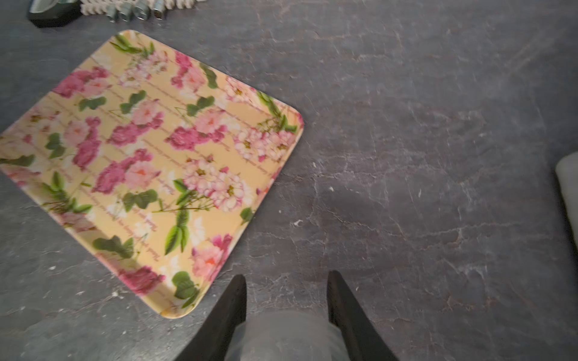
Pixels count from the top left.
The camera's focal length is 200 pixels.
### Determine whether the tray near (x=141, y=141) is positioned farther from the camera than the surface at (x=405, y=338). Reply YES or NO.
YES

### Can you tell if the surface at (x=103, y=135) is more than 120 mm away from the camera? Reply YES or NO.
YES

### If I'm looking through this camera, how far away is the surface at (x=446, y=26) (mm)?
about 280 mm

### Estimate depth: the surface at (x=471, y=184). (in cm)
about 20.3 cm

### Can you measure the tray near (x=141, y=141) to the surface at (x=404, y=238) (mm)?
about 296 mm

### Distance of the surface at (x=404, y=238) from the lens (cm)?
about 18.9 cm

